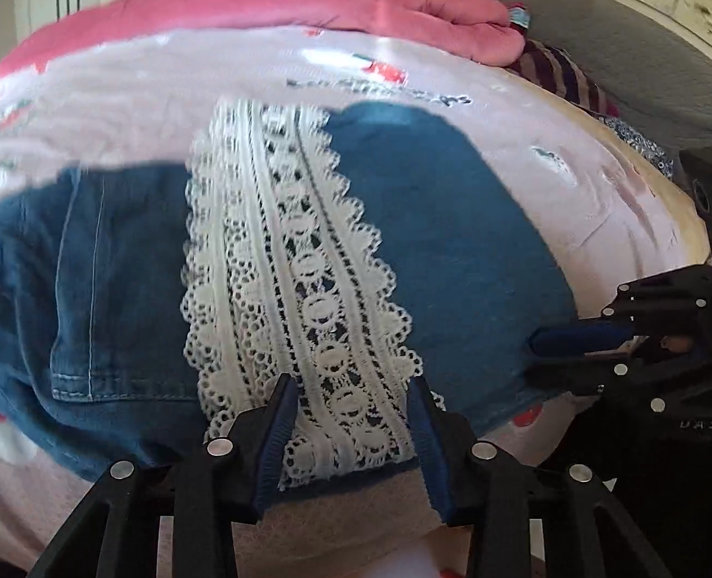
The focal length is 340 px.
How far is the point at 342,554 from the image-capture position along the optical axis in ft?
0.316

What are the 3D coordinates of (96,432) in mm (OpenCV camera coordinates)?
(-85, 46, 77)

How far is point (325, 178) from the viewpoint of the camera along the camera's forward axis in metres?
0.157

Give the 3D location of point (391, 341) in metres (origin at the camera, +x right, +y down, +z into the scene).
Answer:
(0.013, 0.020, 0.123)

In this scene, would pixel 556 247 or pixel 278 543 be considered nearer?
pixel 278 543

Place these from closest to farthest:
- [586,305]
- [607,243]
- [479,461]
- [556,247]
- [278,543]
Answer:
[479,461], [278,543], [586,305], [556,247], [607,243]

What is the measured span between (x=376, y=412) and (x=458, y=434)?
1.39 inches

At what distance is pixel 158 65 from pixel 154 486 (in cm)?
51.6

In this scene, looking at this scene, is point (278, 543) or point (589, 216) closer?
point (278, 543)

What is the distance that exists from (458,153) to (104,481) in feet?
0.784

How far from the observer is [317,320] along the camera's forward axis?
0.119m

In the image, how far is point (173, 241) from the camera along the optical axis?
0.123 meters

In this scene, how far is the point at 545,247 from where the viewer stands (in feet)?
0.600

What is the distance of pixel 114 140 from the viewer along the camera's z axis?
0.214 m

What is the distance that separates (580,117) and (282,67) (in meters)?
0.787

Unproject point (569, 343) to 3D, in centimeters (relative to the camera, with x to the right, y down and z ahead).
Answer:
(10.4, 2.5, 13.7)

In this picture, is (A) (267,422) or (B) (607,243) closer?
(A) (267,422)

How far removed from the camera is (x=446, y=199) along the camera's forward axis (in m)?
0.176

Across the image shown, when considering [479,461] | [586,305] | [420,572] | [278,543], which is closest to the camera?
[479,461]

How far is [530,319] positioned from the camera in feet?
0.494

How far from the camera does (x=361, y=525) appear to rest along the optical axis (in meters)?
0.102

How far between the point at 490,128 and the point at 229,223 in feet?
1.136

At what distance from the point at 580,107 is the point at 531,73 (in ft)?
0.656
